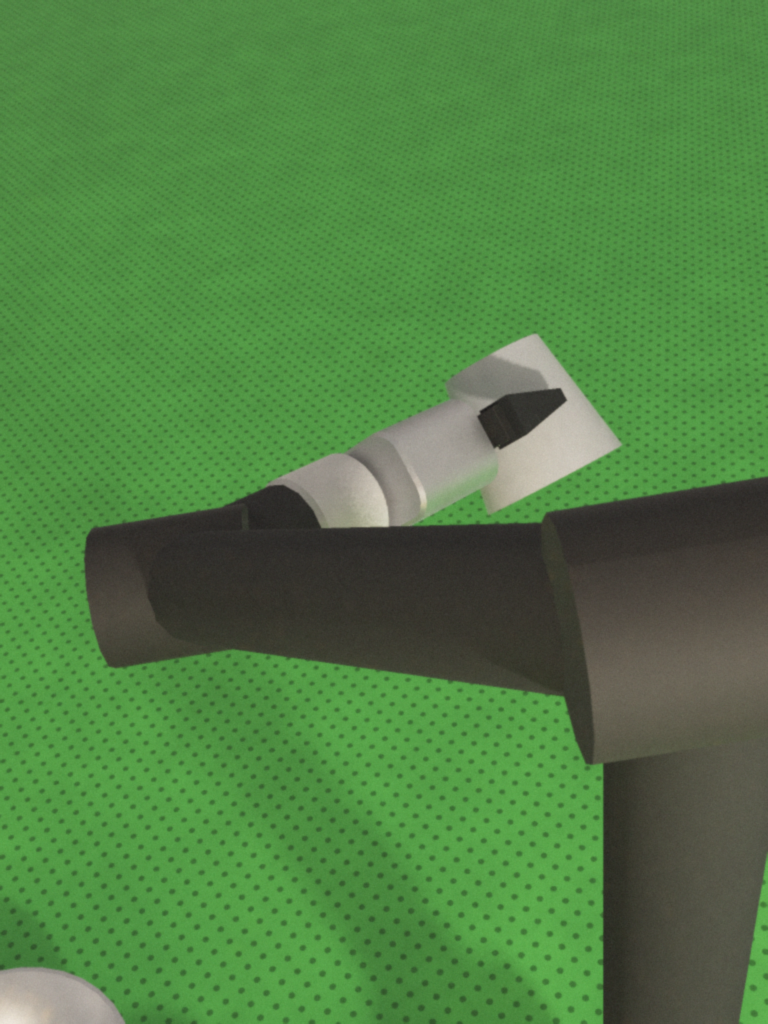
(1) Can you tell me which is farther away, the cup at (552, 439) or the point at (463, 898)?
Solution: the point at (463, 898)
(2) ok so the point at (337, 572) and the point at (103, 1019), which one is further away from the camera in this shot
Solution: the point at (103, 1019)
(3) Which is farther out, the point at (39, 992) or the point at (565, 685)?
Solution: the point at (39, 992)
